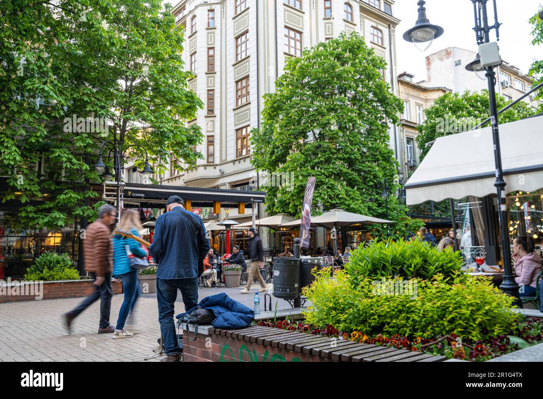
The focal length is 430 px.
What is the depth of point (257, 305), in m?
6.000
